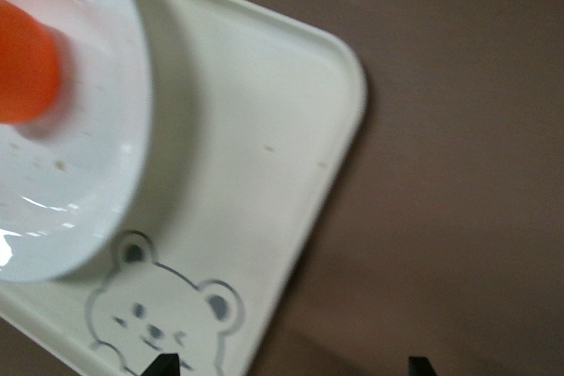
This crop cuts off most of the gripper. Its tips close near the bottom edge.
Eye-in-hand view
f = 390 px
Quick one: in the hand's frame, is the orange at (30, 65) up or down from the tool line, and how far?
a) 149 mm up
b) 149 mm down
a
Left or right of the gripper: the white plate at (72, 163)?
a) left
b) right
a
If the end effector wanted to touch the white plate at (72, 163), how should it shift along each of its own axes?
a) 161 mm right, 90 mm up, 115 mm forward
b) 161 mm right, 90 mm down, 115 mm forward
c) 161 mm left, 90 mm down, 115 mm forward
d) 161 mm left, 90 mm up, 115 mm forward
d
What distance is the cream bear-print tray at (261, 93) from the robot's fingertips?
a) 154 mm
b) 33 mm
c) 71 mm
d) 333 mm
a
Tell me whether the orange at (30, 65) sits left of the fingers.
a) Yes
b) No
a
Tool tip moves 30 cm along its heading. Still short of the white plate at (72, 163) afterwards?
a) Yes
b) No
b
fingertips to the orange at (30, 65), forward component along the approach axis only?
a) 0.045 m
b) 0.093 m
b
